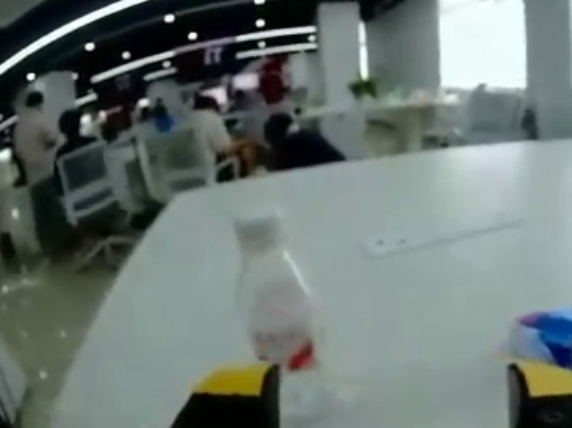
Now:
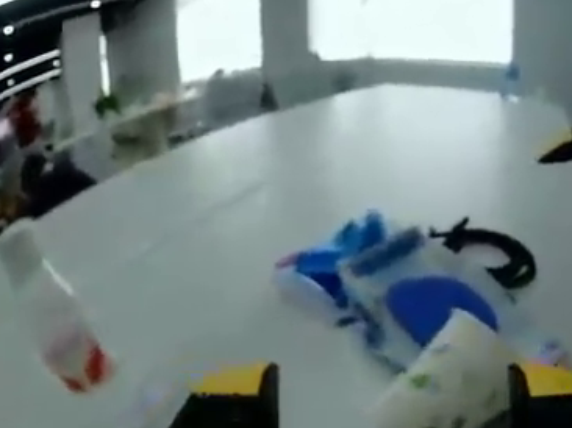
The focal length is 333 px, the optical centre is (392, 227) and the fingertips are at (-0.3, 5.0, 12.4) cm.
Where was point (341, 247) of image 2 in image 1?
out of view
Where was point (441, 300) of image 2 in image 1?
out of view
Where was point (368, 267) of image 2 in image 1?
out of view
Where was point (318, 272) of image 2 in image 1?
[554, 342]
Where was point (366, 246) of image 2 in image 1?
out of view
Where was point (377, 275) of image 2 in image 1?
out of view
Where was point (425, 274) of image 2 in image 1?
out of view
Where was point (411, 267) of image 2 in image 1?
out of view
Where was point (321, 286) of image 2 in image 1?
[552, 356]
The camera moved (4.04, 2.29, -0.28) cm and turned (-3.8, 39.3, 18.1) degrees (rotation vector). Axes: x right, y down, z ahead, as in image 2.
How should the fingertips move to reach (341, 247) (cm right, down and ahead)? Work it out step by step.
Match in image 1: out of view, so can't triangulate
Depth by eye ≈ 37.9 cm
Right of the camera = (x - centre x) · depth / focal length = (341 - 392) · 37.9 / 333 = -5.8 cm
Down from the camera = (y - centre y) · depth / focal length = (247 - 227) · 37.9 / 333 = 2.3 cm
From the fingertips = (right, down, depth) - fingertips = (-5.8, 2.3, 37.9) - (-0.3, 5.0, 12.4) = (-5.5, -2.7, 25.5) cm
Is that point where the fingertips would close? no
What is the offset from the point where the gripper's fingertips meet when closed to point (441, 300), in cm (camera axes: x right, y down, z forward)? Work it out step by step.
Match in image 1: out of view, so can't triangulate
Depth by eye ≈ 28.8 cm
Right of the camera ≈ 4.4 cm
Down from the camera ≈ 6.5 cm
From the fingertips = (right, down, depth) - fingertips = (4.4, 6.5, 28.8) - (-0.3, 5.0, 12.4) = (4.7, 1.5, 16.4) cm
Is that point where the fingertips would close? no
